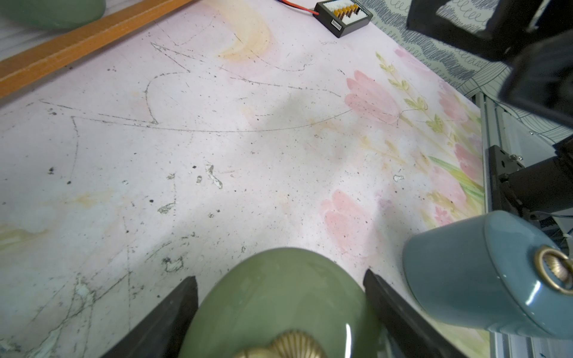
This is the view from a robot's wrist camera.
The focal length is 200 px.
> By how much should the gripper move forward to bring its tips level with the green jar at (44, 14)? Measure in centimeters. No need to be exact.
13 centimeters along the approach axis.
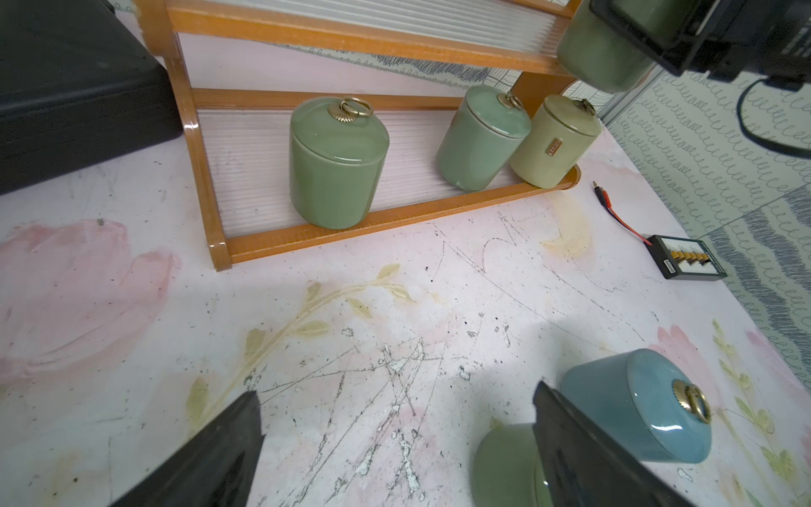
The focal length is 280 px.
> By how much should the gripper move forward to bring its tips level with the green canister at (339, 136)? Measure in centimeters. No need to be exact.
15 centimeters along the approach axis.
